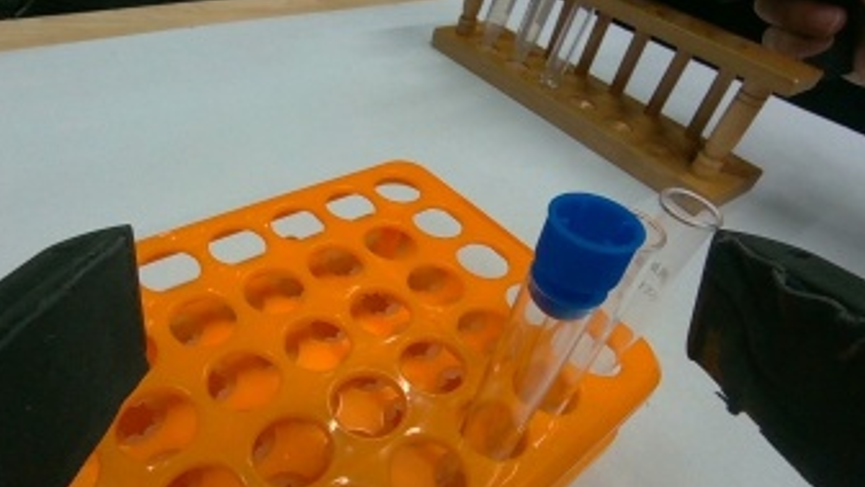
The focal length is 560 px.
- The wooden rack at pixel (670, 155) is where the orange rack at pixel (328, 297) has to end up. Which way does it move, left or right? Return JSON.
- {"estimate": "right"}
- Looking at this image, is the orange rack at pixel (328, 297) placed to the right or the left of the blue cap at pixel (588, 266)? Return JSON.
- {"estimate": "left"}
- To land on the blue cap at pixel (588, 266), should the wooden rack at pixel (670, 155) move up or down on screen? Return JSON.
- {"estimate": "down"}
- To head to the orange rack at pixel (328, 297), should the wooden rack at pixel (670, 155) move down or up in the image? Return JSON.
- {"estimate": "down"}
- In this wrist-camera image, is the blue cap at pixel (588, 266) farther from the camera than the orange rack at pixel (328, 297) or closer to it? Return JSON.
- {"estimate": "closer"}
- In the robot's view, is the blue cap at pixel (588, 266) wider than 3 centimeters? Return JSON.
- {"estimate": false}
